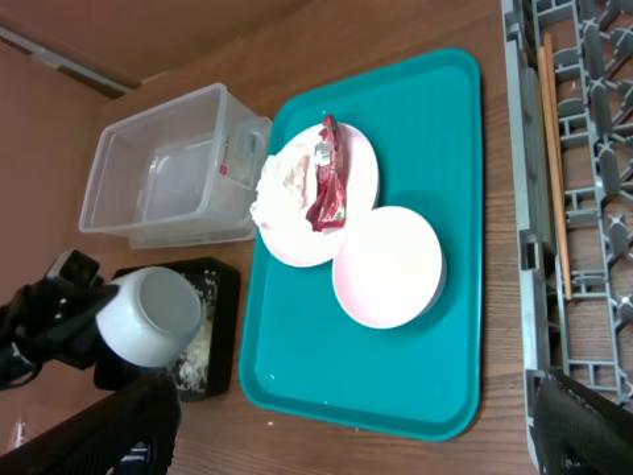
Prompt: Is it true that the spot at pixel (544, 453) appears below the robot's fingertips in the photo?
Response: yes

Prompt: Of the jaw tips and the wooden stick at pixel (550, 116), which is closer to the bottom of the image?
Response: the jaw tips

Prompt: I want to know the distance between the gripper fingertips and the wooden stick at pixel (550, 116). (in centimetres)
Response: 37.0 centimetres

